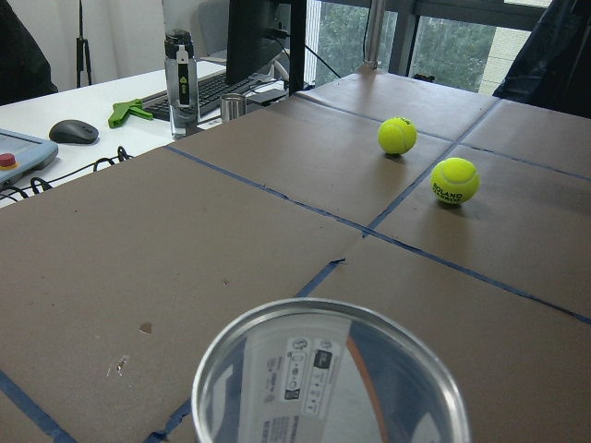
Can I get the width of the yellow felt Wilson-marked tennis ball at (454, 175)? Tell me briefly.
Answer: roughly 2.6 inches
